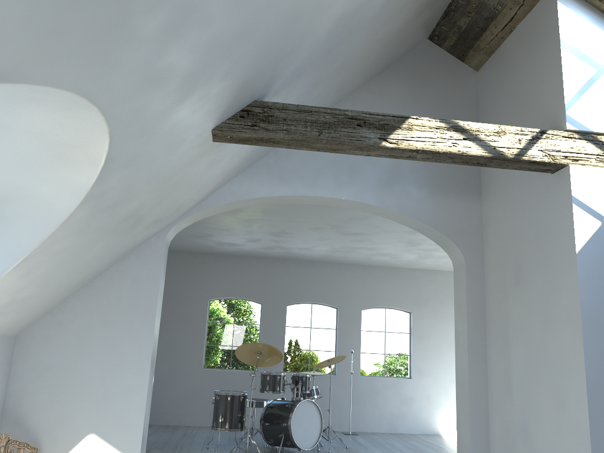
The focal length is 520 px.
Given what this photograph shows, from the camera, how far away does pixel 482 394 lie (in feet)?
14.2

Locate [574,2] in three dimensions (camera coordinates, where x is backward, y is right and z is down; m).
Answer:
(-3.77, 1.97, -1.62)

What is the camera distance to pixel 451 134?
342cm

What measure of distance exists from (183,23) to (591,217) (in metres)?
2.79

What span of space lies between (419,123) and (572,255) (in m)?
1.30

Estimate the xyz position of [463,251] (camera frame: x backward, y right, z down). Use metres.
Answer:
(-4.59, 1.41, 0.22)

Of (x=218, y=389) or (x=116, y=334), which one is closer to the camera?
(x=116, y=334)

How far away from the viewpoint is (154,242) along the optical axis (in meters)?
4.27

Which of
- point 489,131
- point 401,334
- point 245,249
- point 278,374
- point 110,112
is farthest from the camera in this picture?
point 401,334

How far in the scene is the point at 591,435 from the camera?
3.07m

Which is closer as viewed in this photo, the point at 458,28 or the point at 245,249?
the point at 458,28

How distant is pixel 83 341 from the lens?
159 inches

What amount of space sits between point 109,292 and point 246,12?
2.65 m

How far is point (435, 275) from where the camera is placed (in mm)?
9906

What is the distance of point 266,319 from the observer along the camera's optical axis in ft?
30.6

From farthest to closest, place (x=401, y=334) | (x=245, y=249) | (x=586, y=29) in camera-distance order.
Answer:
(x=401, y=334) → (x=245, y=249) → (x=586, y=29)

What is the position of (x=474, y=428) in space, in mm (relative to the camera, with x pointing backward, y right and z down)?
(-4249, 1402, 1641)

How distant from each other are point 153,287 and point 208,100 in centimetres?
191

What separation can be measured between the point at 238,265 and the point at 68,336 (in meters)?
5.50

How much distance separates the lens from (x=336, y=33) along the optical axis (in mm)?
3312

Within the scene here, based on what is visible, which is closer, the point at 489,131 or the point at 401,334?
the point at 489,131

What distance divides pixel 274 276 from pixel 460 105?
542cm

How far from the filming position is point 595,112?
358cm
